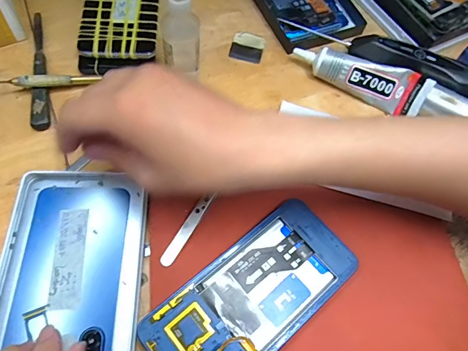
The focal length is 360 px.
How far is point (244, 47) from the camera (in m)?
0.40
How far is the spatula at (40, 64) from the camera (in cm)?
35.3
